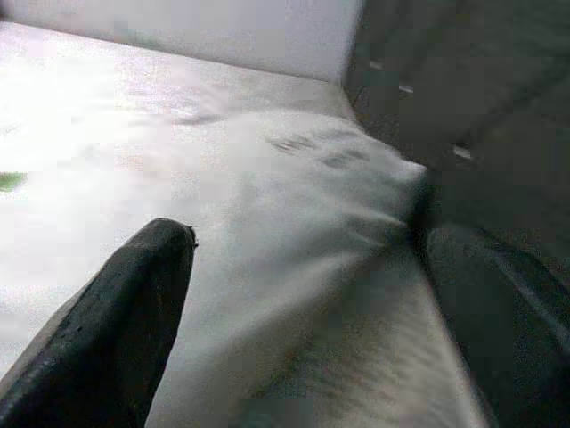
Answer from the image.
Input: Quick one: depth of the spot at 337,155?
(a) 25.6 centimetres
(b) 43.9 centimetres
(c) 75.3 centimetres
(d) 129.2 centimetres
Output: b
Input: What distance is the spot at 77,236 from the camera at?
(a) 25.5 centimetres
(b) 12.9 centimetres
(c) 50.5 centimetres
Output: a
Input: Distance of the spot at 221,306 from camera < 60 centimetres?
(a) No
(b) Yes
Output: b
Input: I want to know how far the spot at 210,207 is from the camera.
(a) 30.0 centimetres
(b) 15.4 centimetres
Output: a
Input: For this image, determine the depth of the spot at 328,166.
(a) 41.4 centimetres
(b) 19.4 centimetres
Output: a
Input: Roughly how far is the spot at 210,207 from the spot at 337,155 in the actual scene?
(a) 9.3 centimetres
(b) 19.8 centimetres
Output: b
